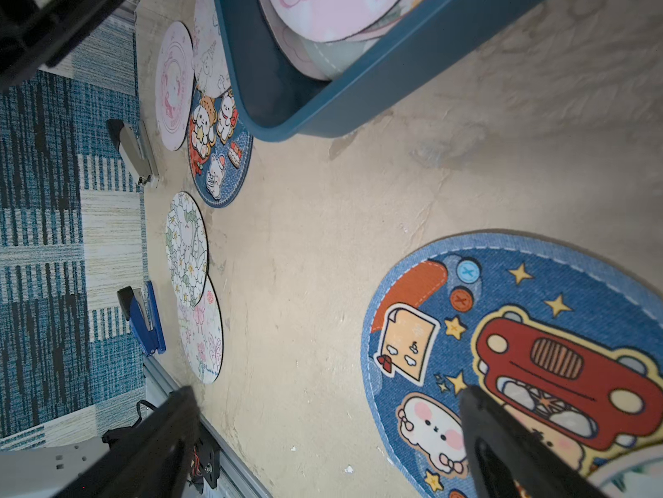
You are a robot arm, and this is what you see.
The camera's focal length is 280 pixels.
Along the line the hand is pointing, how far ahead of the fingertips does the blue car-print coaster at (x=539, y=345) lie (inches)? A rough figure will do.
For the fingertips to be even with the blue car-print coaster at (x=539, y=345), the arm must advance 2 in.

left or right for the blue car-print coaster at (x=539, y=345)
Horizontally, the blue car-print coaster at (x=539, y=345) is offset from the gripper to the right.

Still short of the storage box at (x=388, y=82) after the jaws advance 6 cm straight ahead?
yes

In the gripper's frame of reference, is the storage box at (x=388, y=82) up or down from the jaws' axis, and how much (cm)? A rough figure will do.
In the tool frame, the vertical correction needed to align with the storage box at (x=388, y=82) is 9 cm up.

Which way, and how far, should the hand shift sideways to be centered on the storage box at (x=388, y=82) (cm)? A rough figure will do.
The lateral offset of the storage box at (x=388, y=82) from the gripper fingertips is 3 cm right.

